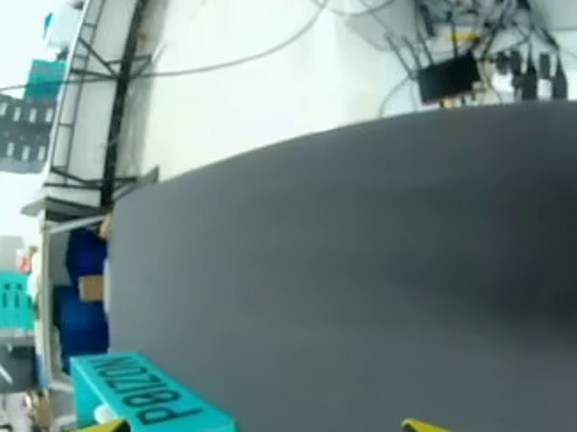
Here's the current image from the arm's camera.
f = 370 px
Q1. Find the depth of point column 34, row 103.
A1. 223.2cm

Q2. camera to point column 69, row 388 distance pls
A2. 214.8cm

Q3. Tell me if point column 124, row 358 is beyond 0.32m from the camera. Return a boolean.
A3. true

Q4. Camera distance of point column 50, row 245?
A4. 257.4cm

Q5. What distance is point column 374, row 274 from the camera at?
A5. 36.8cm

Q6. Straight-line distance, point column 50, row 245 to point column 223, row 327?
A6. 273.3cm

